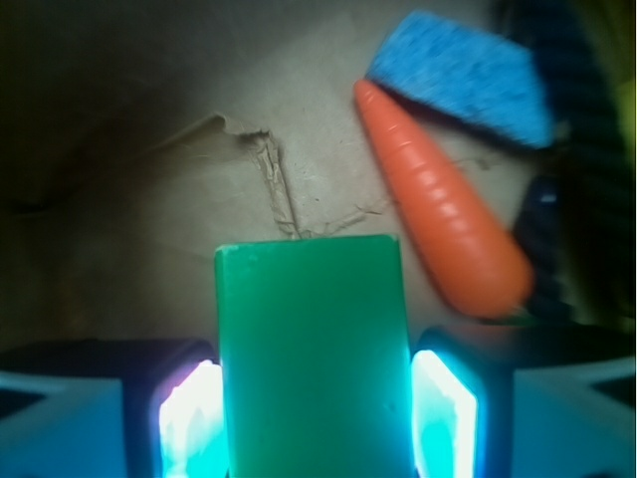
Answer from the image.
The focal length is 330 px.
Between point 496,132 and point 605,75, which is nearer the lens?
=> point 605,75
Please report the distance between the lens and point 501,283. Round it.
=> 0.11 meters
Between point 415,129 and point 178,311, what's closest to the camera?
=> point 415,129
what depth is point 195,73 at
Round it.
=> 0.12 meters
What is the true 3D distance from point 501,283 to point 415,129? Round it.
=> 0.06 meters
